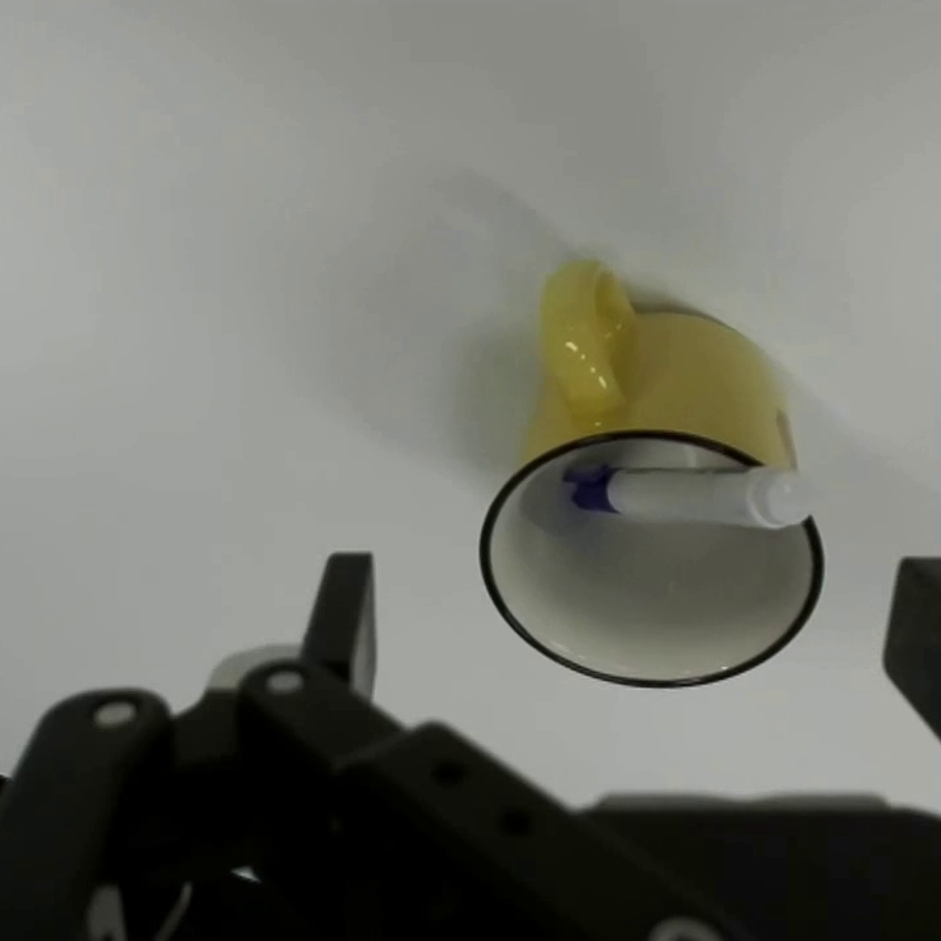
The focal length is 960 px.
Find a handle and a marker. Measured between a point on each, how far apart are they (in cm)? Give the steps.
Handle: pixel (583, 343), depth ≈ 25.9 cm
Marker: pixel (688, 498), depth ≈ 26.1 cm
Difference across the image ≈ 5.1 cm
Depth difference = 26.1 - 25.9 = 0.2 cm
Total distance = √(difference across the image² + depth difference²) = √(5.1² + 0.2²) = 5.1 cm
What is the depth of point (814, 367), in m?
0.319
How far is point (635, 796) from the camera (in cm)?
47.8
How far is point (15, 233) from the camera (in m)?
0.352
